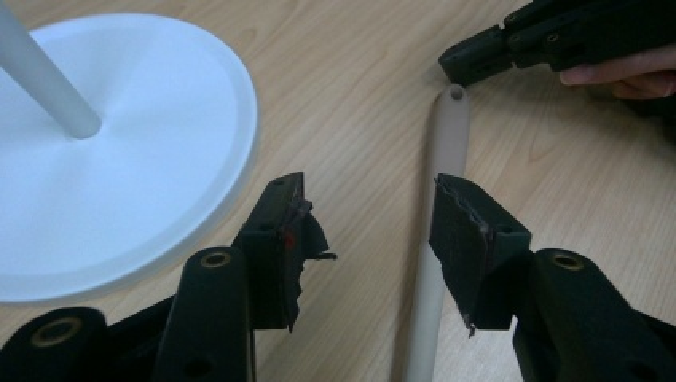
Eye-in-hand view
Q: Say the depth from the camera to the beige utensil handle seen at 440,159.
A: I'd say 20.2cm.
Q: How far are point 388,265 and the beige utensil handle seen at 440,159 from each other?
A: Estimated: 6.9cm.
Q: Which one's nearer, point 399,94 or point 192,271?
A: Point 192,271 is nearer the lens.
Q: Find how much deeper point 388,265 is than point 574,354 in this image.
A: Just about 13.4cm.
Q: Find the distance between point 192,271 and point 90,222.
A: Close to 15.5cm.
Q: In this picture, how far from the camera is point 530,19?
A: Roughly 19.8cm from the viewpoint.
